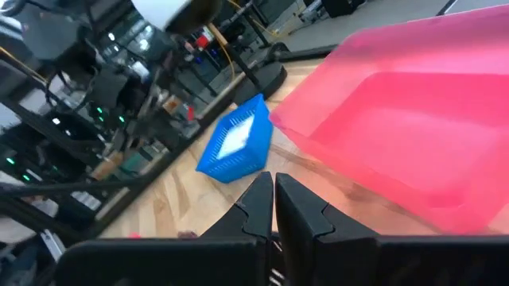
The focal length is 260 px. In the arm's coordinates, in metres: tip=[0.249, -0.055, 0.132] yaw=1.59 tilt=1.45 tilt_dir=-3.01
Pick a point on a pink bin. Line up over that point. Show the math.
Pink bin: at (406, 119)
Where the gripper would land: below the image
Offset right in the image ≈ 0.087 m
Offset up in the image ≈ 0.178 m
Image right, in the arm's axes = (cos(yaw), sin(yaw)) = (cos(1.59), sin(1.59)) = (-0.019, 1.000)
Image up, in the arm's axes = (-sin(yaw), cos(yaw)) = (-1.000, -0.019)
Move = offset right × image right + offset up × image up = 0.087 × (-0.019, 1.000) + 0.178 × (-1.000, -0.019) = (-0.180, 0.084) m
New position = tip + move = (0.249, -0.055) + (-0.180, 0.084) = (0.069, 0.029) m
Length of the move = √((-0.180)² + 0.084²) = 0.199 m
Already lined up (within 0.02 m)? 0.199 ≥ 0.02, so no
